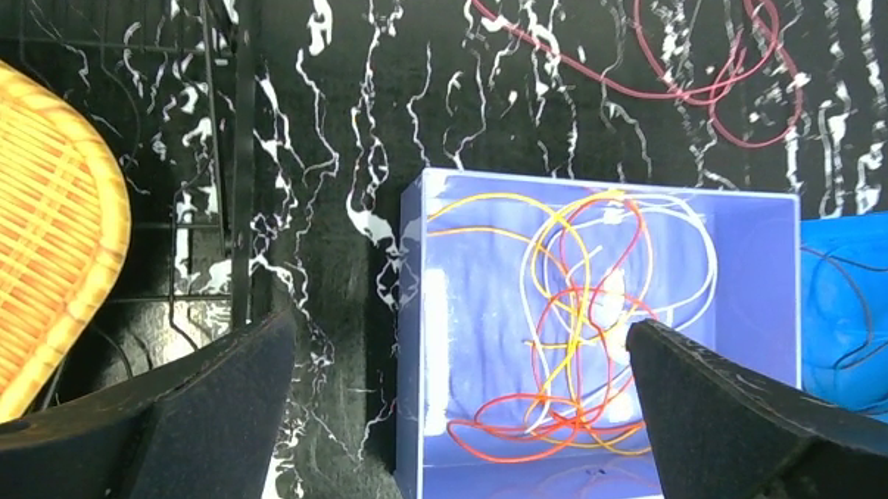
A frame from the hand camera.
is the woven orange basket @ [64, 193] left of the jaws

yes

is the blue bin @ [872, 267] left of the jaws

no

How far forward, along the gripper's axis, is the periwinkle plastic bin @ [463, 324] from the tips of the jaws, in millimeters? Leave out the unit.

109

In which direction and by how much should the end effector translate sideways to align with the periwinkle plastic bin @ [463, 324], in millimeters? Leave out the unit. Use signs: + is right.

-5

